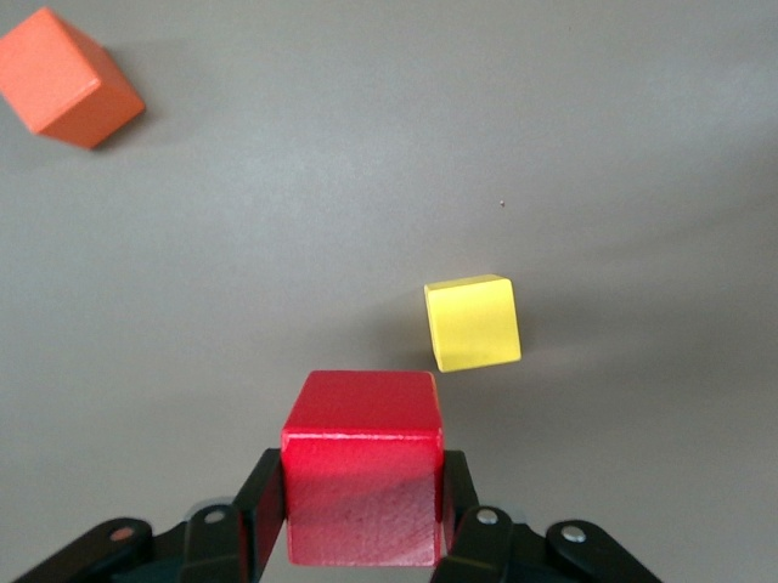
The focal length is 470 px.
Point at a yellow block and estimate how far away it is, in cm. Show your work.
Pixel: (473, 320)
Edge pixels: (430, 328), (516, 316)
Span in pixels = sqrt((516 - 430)**2 + (328 - 316)**2) = 87 px
Physical span ~ 5.1 cm
Distance = focal length * physical span / span in pixels = 470 * 5.1 / 87 = 27.6 cm
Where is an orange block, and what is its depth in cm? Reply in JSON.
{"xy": [68, 79], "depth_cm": 25.8}
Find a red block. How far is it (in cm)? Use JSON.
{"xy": [362, 484], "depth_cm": 14.7}
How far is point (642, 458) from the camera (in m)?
0.33
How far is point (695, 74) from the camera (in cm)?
30.4
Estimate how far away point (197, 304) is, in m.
0.32
